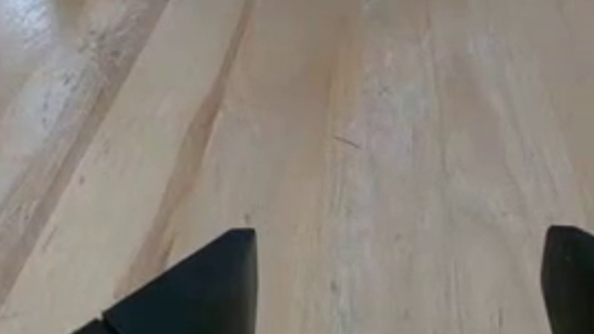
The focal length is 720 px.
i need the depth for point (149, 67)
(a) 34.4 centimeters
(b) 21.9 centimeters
a
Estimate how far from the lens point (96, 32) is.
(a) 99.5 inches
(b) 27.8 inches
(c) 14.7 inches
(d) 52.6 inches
c
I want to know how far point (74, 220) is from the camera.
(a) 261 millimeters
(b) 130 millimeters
a
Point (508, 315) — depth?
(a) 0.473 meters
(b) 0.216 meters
b
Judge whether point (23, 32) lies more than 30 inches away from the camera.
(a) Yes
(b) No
b
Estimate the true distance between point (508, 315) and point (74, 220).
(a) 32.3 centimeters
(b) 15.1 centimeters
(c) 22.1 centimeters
b
